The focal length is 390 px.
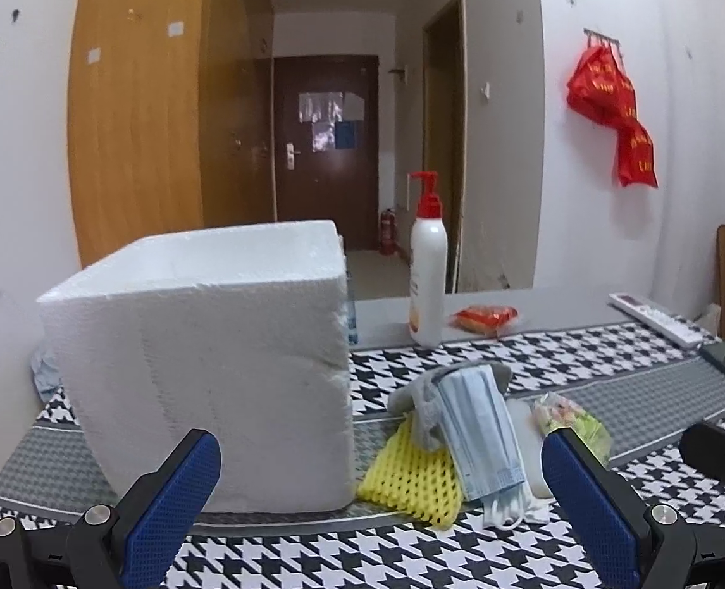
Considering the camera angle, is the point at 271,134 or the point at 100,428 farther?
the point at 271,134

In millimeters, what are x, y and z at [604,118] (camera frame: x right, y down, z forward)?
(938, -713, 1206)

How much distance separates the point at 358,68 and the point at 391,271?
2098 millimetres

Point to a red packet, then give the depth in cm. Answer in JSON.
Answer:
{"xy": [486, 319], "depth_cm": 47.3}

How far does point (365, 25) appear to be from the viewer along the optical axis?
3.283 meters

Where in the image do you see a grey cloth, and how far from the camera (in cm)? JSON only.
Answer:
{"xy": [428, 390], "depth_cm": 25.2}

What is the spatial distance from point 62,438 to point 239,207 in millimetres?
1890

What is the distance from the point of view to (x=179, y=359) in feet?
0.588

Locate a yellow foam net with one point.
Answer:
(409, 472)

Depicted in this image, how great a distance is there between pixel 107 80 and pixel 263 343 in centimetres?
155.1

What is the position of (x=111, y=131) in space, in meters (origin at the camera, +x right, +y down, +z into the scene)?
(-0.954, -0.628, 1.162)

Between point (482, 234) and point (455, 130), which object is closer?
point (482, 234)

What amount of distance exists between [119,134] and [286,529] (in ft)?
4.926

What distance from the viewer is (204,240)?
31.5cm

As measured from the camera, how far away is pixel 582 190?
1358 millimetres

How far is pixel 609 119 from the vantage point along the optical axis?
1196mm

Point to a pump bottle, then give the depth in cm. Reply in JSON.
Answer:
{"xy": [428, 264], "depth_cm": 41.7}

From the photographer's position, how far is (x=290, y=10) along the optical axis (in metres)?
3.096

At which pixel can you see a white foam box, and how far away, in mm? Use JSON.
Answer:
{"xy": [200, 365], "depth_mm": 182}

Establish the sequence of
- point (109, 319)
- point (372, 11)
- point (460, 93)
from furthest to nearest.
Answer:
1. point (372, 11)
2. point (460, 93)
3. point (109, 319)

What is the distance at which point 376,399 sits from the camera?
13.99 inches

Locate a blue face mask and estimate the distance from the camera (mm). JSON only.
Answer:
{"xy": [482, 428], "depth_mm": 238}

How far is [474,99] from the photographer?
1848 millimetres
